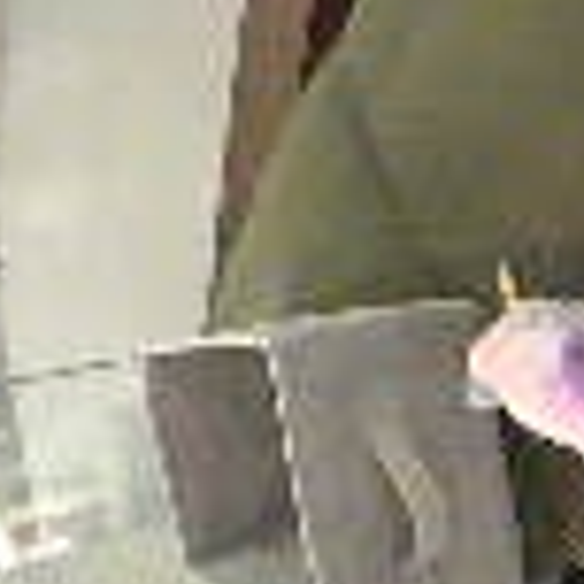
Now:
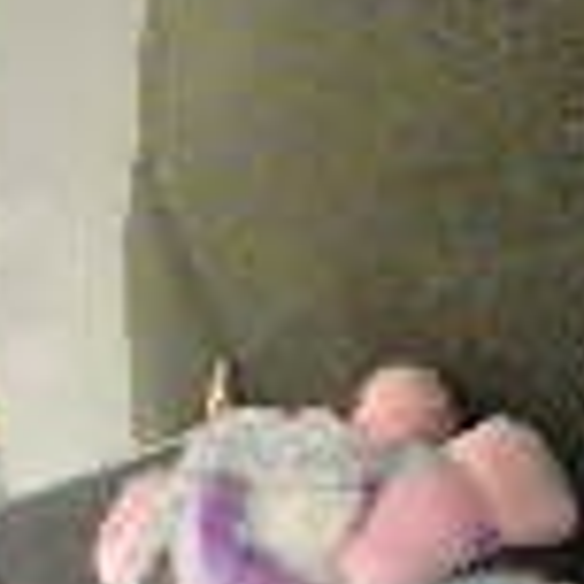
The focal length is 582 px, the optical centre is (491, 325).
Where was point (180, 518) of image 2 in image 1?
[543, 347]
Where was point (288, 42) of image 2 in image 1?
[571, 67]
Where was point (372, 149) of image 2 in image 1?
out of view
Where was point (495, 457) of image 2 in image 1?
out of view
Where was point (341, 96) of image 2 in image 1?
out of view
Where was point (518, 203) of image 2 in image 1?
out of view
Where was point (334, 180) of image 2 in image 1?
out of view
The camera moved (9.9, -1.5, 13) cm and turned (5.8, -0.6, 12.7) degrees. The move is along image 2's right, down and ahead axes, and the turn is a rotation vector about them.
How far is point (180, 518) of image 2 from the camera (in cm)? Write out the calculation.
Same point in image 1: (543, 347)
Lens distortion: too large to triangulate
Depth by eye ~ 11.7 cm
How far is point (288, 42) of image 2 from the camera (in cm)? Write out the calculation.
Same point in image 1: (571, 67)
Lens distortion: too large to triangulate
Depth by eye ~ 20.6 cm
